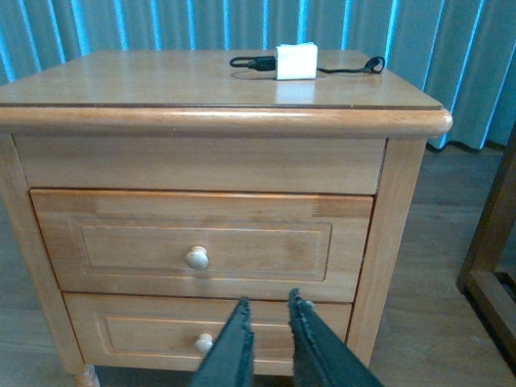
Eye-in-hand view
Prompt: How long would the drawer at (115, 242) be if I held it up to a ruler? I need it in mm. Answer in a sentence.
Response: The longest visible dimension of the drawer at (115, 242) is 365 millimetres.

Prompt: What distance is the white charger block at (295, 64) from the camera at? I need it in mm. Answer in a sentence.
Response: Looking through the camera, the white charger block at (295, 64) is about 454 millimetres away.

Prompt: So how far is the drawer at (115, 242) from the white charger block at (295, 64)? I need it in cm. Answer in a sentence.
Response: The actual distance between the drawer at (115, 242) and the white charger block at (295, 64) is close to 29.5 centimetres.

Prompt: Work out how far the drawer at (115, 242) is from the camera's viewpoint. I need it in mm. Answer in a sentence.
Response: In this image, the depth of the drawer at (115, 242) is roughly 449 millimetres.

